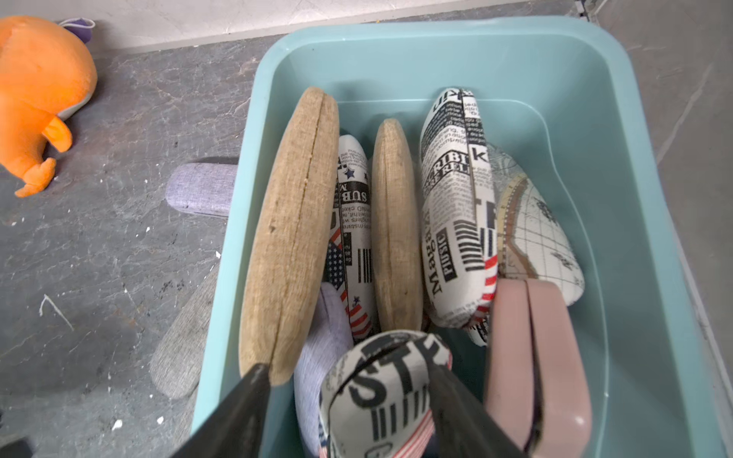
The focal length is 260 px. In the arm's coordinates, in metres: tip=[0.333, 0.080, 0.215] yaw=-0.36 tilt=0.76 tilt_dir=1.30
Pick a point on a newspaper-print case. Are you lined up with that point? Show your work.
Newspaper-print case: at (380, 396)
Going straight down, the gripper lands at: (354, 375)
Offset right in the picture ≈ 0.010 m
Offset up in the picture ≈ -0.006 m
Picture right, in the arm's axes = (cos(yaw), sin(yaw)) = (cos(-0.36), sin(-0.36)) = (0.936, -0.352)
Picture up, in the arm's axes = (-sin(yaw), cos(yaw)) = (0.352, 0.936)
Move = offset right · picture right + offset up · picture up = 0.010 · (0.936, -0.352) + (-0.006) · (0.352, 0.936) = (0.007, -0.009) m
Goal = tip + move = (0.333, 0.080) + (0.007, -0.009) = (0.340, 0.071) m
Distance to move = √(0.007² + (-0.009)²) = 0.011 m
Lined up (within 0.02 m)? 0.011 < 0.02, so yes
